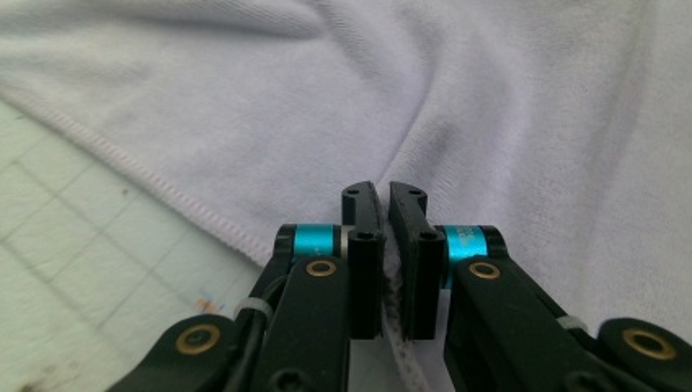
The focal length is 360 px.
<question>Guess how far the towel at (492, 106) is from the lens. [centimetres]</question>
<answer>That's 13.8 centimetres.</answer>
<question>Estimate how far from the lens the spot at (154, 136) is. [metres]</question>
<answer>It's about 0.133 metres away.</answer>
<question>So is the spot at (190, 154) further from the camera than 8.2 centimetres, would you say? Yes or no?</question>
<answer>yes</answer>
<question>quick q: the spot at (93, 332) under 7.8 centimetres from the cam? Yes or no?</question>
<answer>no</answer>
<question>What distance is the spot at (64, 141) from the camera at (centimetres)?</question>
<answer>About 13.2 centimetres.</answer>
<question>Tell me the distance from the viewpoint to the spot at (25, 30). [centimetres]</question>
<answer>The depth is 15.8 centimetres.</answer>
